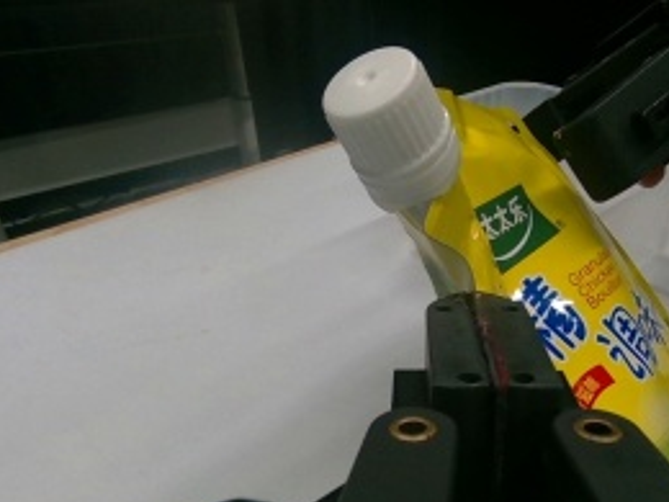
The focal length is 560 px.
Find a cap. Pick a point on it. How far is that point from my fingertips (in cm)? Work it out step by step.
Where the fingertips would meet: at (464, 346), depth ≈ 11.4 cm
Cap: at (389, 124), depth ≈ 12.0 cm
Ahead = object depth - fingertip depth = 12.0 - 11.4 = 0.6 cm
Right of the fingertips ≈ -1.5 cm
Down from the fingertips ≈ -4.7 cm
Total distance = √(ahead² + right² + down²) = √(0.6² + (-1.5)² + (-4.7)²) = 5.0 cm
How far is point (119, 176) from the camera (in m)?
1.65
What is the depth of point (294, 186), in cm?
48.5
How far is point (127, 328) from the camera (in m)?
0.32
